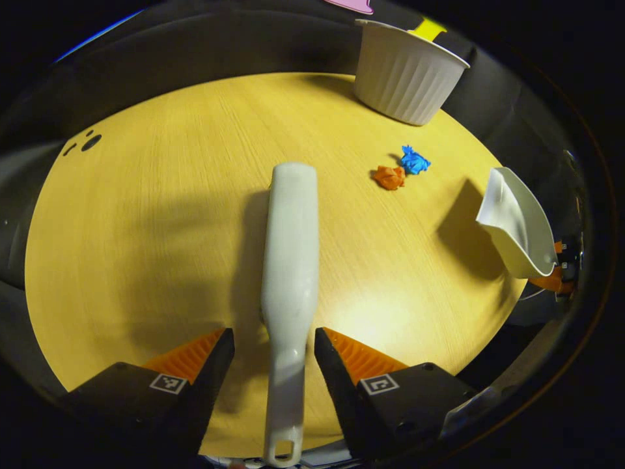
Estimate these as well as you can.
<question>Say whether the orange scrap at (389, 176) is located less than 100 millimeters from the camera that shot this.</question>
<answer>No</answer>
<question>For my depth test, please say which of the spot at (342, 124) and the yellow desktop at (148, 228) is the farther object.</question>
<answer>The spot at (342, 124) is deeper.</answer>
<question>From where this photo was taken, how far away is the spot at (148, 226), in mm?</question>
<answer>155 millimeters.</answer>
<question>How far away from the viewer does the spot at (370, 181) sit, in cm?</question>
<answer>The spot at (370, 181) sits about 22.8 centimeters away.</answer>
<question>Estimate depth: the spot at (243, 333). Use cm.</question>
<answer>14.1 centimeters, roughly.</answer>
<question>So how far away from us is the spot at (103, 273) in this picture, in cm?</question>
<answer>Around 12.4 centimeters.</answer>
